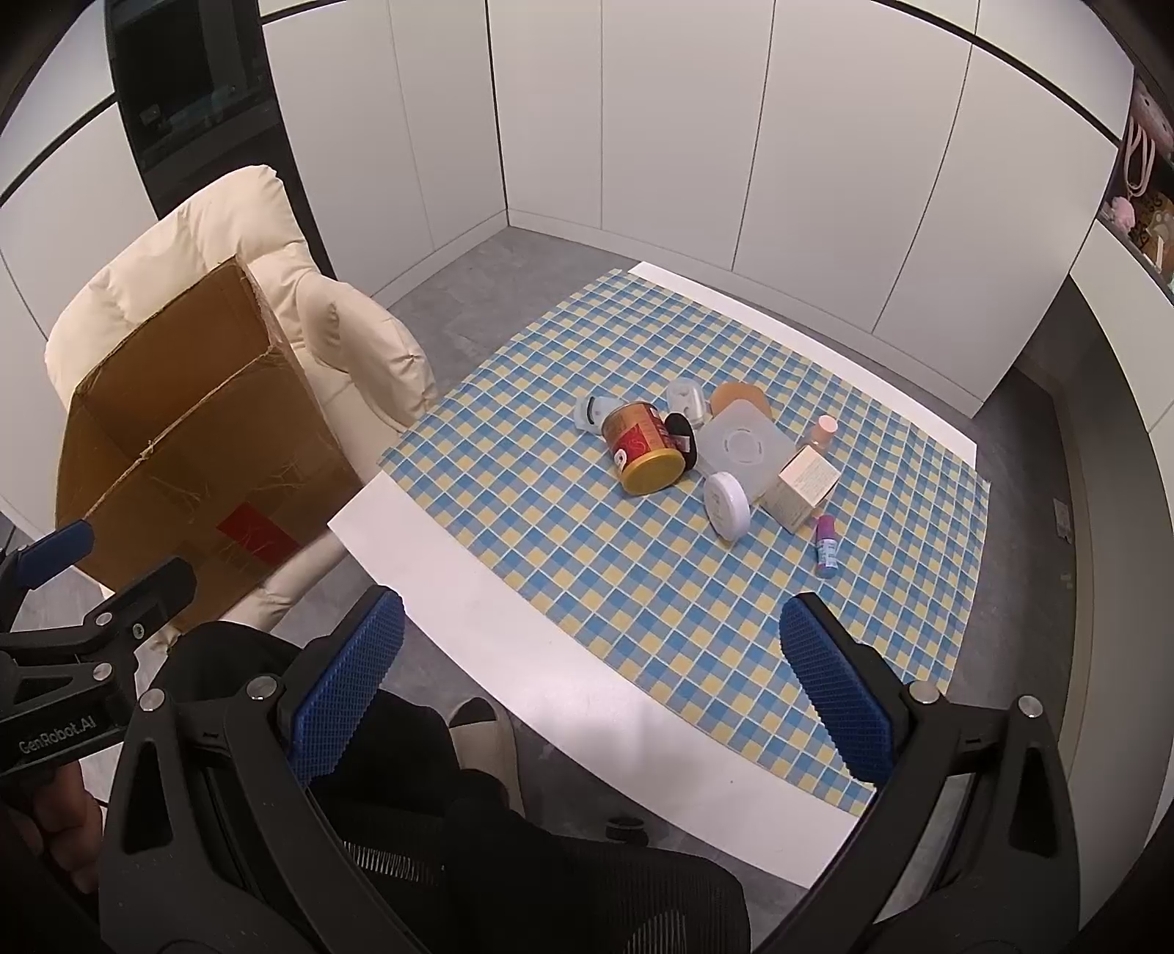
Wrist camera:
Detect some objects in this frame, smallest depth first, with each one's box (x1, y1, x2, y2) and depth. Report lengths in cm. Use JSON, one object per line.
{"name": "white round container", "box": [703, 472, 751, 543], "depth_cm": 33.5}
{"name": "beige box", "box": [760, 446, 841, 534], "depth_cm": 34.4}
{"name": "purple bottle", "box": [815, 514, 839, 578], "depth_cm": 35.1}
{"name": "red canister", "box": [602, 402, 685, 495], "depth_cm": 35.5}
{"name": "black round object", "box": [665, 412, 698, 472], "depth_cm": 38.6}
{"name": "clear plastic container", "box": [696, 399, 796, 503], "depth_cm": 38.9}
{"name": "clear plastic container", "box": [573, 394, 628, 434], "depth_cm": 43.2}
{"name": "clear plastic container", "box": [664, 378, 705, 429], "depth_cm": 44.7}
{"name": "orange round lid", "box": [710, 382, 775, 420], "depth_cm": 44.8}
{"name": "beige slipper", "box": [448, 696, 525, 817], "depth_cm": 59.3}

